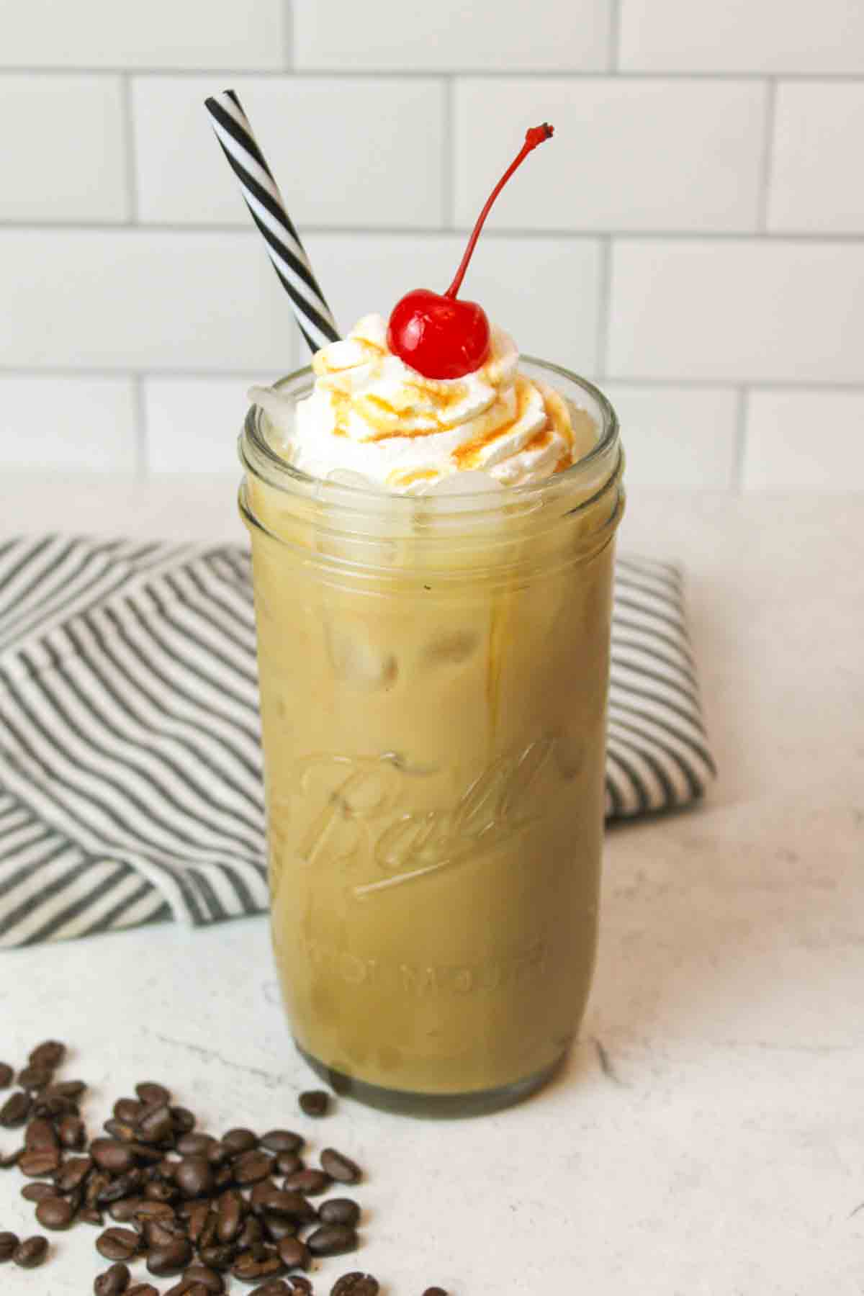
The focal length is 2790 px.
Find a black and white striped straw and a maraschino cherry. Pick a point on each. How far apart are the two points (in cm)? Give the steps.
Black and white striped straw: at (272, 219), depth: about 67.7 cm
Maraschino cherry: at (450, 317), depth: about 65.0 cm
Difference across the image: about 5.1 cm
Depth difference = 67.7 - 65.0 = 2.7 cm
Total distance = sqrt(difference across the image^2 + depth difference^2) = sqrt(5.1^2 + 2.7^2) = 5.8 cm
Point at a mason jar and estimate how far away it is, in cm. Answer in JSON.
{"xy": [437, 762], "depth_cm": 66.9}
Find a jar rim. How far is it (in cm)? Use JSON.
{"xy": [397, 500], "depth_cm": 63.9}
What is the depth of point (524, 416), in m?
0.66
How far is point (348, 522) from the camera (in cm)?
64.4
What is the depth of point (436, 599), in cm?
64.7
